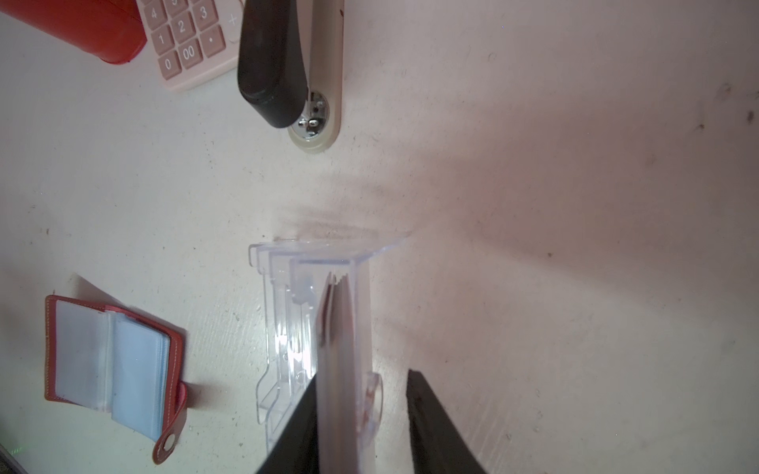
is the card holder at pixel [112, 354] on the gripper's right side
a) No b) Yes

a)

How far into the scene is the card holder at pixel [112, 354], counting from the camera?
a) 25.2 cm b) 7.4 cm c) 13.7 cm d) 4.0 cm

a)

